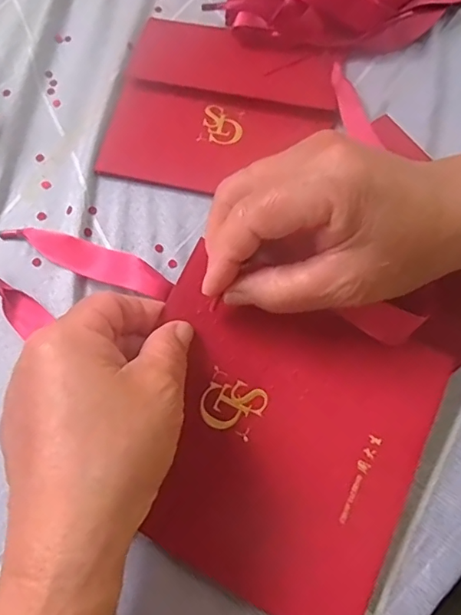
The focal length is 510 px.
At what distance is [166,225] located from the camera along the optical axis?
29.8cm

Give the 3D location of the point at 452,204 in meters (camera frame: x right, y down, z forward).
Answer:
(0.089, -0.042, 0.213)

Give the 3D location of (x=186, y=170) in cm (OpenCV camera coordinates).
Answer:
(-2.8, -8.6, 31.0)

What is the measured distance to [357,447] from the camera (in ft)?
0.828

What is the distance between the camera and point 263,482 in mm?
248

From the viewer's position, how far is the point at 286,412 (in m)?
0.257

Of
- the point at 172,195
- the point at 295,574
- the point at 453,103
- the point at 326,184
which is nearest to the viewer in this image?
the point at 326,184

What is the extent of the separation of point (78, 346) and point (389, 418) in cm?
15.0

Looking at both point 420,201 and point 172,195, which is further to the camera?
point 172,195

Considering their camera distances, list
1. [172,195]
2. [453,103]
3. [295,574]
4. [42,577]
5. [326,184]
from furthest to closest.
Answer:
[453,103], [172,195], [295,574], [326,184], [42,577]

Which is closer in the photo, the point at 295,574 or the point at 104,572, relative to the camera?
the point at 104,572

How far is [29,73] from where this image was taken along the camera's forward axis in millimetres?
322

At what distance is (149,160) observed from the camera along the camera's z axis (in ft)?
1.016

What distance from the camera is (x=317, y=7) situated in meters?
0.335

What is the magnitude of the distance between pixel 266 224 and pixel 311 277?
0.103 feet

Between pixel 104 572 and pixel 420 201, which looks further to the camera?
pixel 420 201

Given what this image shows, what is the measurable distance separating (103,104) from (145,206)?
3.19 inches

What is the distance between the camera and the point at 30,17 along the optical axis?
0.347 metres

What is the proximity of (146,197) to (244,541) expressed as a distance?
190 mm

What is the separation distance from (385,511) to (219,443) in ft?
0.258

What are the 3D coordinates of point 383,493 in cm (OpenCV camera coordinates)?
(6.8, 8.3, 24.8)

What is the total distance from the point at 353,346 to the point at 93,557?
152 millimetres

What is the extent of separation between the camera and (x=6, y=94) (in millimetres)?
325
